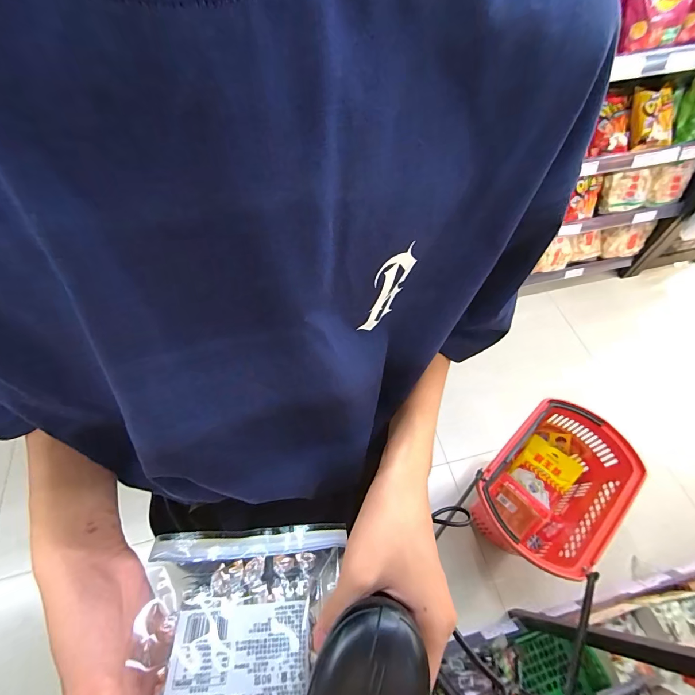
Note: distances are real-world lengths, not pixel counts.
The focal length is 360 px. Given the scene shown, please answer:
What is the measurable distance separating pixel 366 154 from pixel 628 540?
1689 millimetres

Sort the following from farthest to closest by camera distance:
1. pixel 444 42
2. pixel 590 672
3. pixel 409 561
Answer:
pixel 590 672, pixel 409 561, pixel 444 42

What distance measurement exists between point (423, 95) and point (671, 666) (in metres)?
0.947

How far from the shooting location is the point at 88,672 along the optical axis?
0.195 metres

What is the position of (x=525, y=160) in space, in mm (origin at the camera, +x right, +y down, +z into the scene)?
(92, -97, 187)

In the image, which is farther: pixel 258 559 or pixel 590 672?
pixel 590 672

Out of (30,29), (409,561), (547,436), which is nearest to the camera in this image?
(30,29)

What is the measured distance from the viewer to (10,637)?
116.5 cm

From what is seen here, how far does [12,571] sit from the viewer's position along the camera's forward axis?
1258 millimetres

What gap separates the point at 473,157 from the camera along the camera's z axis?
183 millimetres

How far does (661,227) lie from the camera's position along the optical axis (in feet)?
5.459

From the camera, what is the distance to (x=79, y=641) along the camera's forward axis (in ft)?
0.661

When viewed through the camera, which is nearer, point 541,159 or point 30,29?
point 30,29

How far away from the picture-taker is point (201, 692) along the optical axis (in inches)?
8.80

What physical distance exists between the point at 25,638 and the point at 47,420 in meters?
1.570

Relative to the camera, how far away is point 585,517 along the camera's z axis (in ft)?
3.408

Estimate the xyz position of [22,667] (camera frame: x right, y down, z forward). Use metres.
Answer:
(-1.046, 1.031, 1.162)

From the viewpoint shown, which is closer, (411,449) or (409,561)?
(409,561)

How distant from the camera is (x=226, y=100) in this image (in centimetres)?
12.0

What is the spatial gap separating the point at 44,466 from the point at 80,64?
280 millimetres

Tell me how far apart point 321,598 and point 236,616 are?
0.199 ft

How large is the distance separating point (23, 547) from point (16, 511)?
0.135 metres

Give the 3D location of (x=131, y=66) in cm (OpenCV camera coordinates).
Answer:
(-6.7, -8.7, 11.2)
